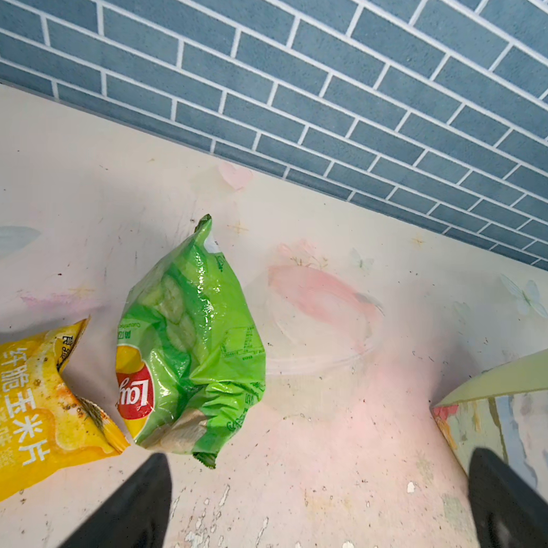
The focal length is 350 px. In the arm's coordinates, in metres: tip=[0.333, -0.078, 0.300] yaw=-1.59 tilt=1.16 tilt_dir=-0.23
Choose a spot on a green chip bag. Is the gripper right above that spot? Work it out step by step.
Green chip bag: pixel (193, 344)
Going straight down, the gripper lands at: (174, 513)
Gap right in the image ≈ -0.023 m (measured in the arm's xy plane; from this camera angle, the point appears right of the landing spot)
Gap up in the image ≈ 0.096 m
Image right, in the arm's axes = (cos(yaw), sin(yaw)) = (cos(-1.59), sin(-1.59)) = (-0.019, -1.000)
Image up, in the arm's axes = (-sin(yaw), cos(yaw)) = (1.000, -0.019)
Move = gap right × image right + gap up × image up = -0.023 × (-0.019, -1.000) + 0.096 × (1.000, -0.019) = (0.096, 0.021) m
Target = tip + move = (0.333, -0.078) + (0.096, 0.021) = (0.429, -0.057) m
Distance to move = √(0.096² + 0.021²) = 0.098 m
Lined up (within 0.02 m)? 0.098 ≥ 0.02, so no
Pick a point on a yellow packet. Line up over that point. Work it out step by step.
Yellow packet: pixel (1, 420)
Going straight down, the gripper lands at: (174, 513)
Gap right in the image ≈ -0.135 m
Gap up in the image ≈ 0.046 m
Image right, in the arm's axes = (cos(yaw), sin(yaw)) = (cos(-1.59), sin(-1.59)) = (-0.019, -1.000)
Image up, in the arm's axes = (-sin(yaw), cos(yaw)) = (1.000, -0.019)
Move = gap right × image right + gap up × image up = -0.135 × (-0.019, -1.000) + 0.046 × (1.000, -0.019) = (0.049, 0.134) m
Target = tip + move = (0.333, -0.078) + (0.049, 0.134) = (0.382, 0.056) m
Distance to move = √(0.049² + 0.134²) = 0.143 m
Lined up already (within 0.02 m)? 0.143 ≥ 0.02, so no
